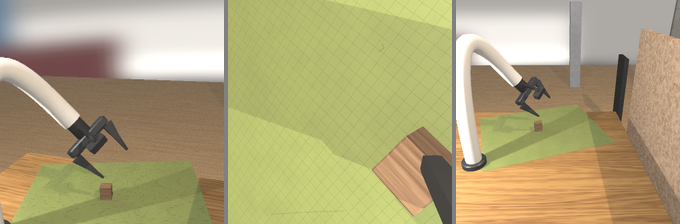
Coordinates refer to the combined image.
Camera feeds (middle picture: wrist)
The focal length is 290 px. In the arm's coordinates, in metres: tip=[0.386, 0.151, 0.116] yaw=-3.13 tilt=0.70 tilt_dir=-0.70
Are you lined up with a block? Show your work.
Block: pixel (407, 169)
Spot straight below the gripper: (389, 124)
Gap right in the image ≈ 0.026 m
Gap up in the image ≈ -0.018 m
Image right, in the arm's axes = (cos(yaw), sin(yaw)) = (cos(-3.13), sin(-3.13)) = (-1.000, -0.012)
Image up, in the arm's axes = (-sin(yaw), cos(yaw)) = (0.012, -1.000)
Move = gap right × image right + gap up × image up = 0.026 × (-1.000, -0.012) + (-0.018) × (0.012, -1.000) = (-0.026, 0.018) m
Target = tip + move = (0.386, 0.151) + (-0.026, 0.018) = (0.360, 0.169) m
Length of the move = √((-0.026)² + 0.018²) = 0.032 m
Lined up (within 0.02 m)? 0.032 ≥ 0.02, so no
